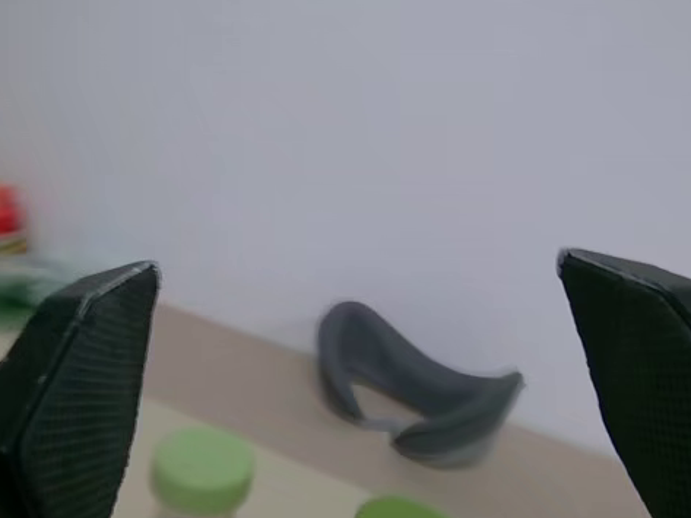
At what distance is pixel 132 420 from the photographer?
8.3 centimetres

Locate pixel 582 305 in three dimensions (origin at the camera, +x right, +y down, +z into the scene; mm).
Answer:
(37, 7, 94)

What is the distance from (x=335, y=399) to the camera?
501 mm

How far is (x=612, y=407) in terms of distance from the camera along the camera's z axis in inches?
3.38

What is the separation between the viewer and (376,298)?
1.889ft

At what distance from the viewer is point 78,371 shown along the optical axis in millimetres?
65

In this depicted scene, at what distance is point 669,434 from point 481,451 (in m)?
0.44

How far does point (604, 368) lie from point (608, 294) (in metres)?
0.01

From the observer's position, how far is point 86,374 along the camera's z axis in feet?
0.22

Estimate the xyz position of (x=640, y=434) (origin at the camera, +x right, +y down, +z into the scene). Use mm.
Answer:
(39, 23, 79)

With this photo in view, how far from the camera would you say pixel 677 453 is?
0.07 m

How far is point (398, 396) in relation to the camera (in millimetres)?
543

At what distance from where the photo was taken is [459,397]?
1.682 ft

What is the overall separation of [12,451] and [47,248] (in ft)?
2.42

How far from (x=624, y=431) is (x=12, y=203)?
789 mm

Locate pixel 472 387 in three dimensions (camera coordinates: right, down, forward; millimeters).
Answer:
(109, 111, 510)

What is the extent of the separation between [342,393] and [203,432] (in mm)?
294
